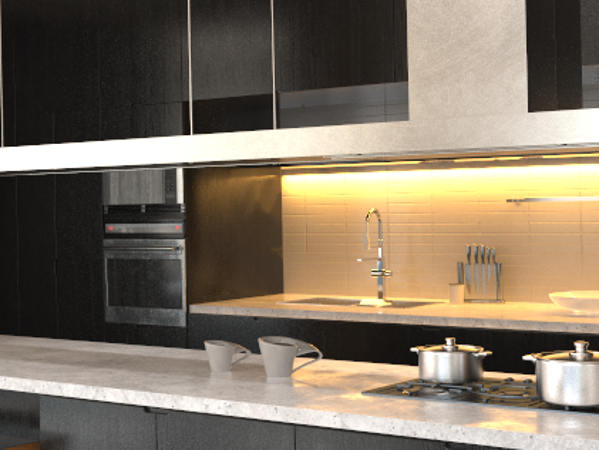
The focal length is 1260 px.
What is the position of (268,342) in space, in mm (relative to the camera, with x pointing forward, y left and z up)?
(4495, 113, -415)

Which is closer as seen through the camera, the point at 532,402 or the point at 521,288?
the point at 532,402

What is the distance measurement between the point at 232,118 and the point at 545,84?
172 inches

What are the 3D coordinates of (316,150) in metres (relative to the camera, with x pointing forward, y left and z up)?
(3.96, -0.05, 0.23)

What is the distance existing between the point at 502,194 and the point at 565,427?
13.6 feet

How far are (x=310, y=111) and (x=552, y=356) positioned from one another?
15.3 feet

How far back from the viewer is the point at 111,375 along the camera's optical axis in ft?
14.8

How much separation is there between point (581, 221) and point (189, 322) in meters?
2.32

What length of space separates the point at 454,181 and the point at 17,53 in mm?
3021

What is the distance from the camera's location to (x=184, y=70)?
7514 millimetres

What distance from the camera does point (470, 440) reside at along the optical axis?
136 inches

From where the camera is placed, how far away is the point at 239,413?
3.88m

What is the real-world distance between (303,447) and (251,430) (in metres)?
0.19

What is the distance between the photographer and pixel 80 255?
8.04 metres

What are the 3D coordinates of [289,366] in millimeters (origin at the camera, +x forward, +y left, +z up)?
(4411, 37, -490)

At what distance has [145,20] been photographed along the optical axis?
7673 millimetres

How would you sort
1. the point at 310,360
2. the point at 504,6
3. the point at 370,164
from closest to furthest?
the point at 504,6
the point at 310,360
the point at 370,164

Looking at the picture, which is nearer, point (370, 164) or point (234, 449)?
point (234, 449)

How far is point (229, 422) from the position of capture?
12.8 ft

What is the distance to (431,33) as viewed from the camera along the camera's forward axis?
12.5 ft

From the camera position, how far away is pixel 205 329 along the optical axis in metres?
7.47

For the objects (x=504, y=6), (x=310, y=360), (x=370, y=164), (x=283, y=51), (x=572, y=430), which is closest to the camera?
(x=572, y=430)

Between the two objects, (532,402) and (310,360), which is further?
(310,360)
